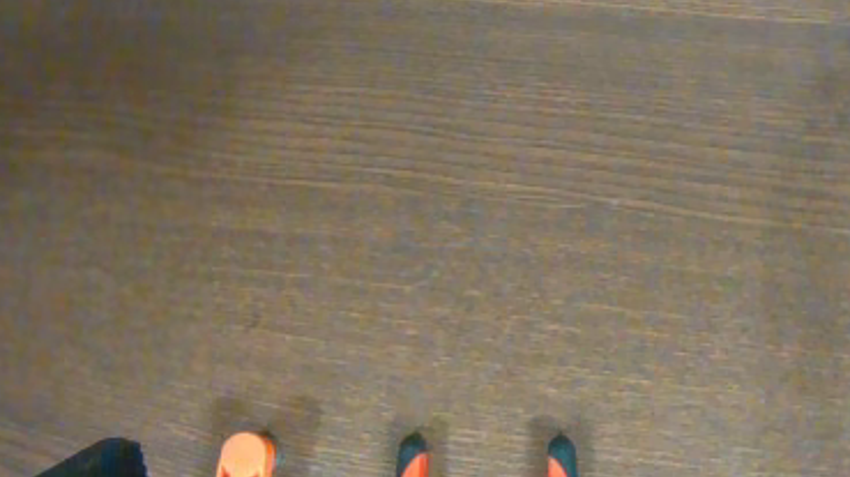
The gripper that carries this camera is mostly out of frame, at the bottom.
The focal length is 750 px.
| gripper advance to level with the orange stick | 0.158 m |
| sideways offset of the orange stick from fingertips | left: 0.107 m |
